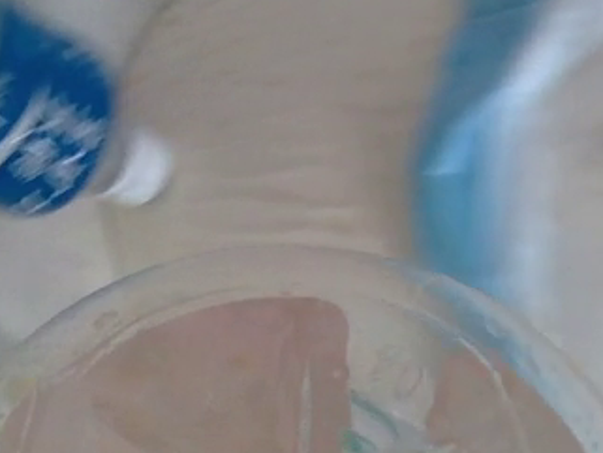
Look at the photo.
What depth does the camera see the surface at (x=23, y=264) at, in m? No need to be exact. Tell me briefly. The surface at (x=23, y=264) is at a depth of 0.29m.
Between the surface at (x=408, y=175) and the surface at (x=126, y=36), what's closest to the camera? Use a full sentence. Looking at the surface at (x=408, y=175) and the surface at (x=126, y=36), the camera sits closer to the surface at (x=408, y=175).
What's the camera depth reading for the surface at (x=359, y=36), in m? No need to be exact. Use a full sentence. Seen from the camera, the surface at (x=359, y=36) lies at a depth of 0.24m.
